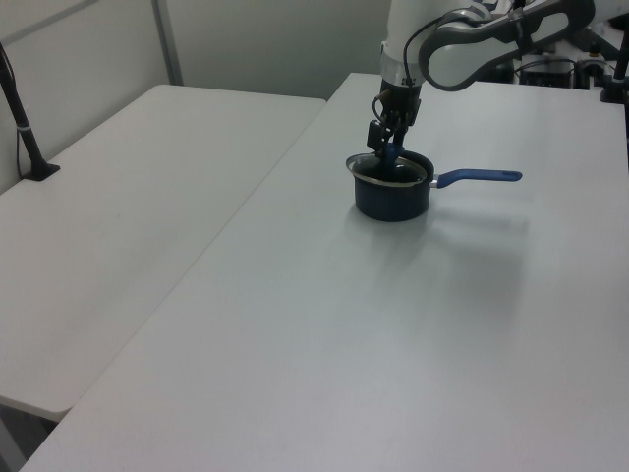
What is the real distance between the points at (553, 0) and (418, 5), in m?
0.21
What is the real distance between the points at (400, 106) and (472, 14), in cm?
21.0
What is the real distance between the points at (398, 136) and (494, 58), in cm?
34.6
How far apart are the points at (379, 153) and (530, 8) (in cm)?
40.9
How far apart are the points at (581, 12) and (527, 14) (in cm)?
7.2
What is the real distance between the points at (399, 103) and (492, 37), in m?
0.25
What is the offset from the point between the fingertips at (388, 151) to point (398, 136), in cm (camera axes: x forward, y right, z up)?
0.0, 2.0, 3.3
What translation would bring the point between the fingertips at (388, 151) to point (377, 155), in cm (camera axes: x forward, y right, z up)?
-3.1, -2.6, -1.2
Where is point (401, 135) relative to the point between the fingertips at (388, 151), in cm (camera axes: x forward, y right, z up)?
-0.6, 2.5, 3.3
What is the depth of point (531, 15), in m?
0.86
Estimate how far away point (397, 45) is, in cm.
103.5
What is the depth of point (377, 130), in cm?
113.2
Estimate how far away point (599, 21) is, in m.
0.88
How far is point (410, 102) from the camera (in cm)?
111.4
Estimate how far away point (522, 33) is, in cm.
88.0
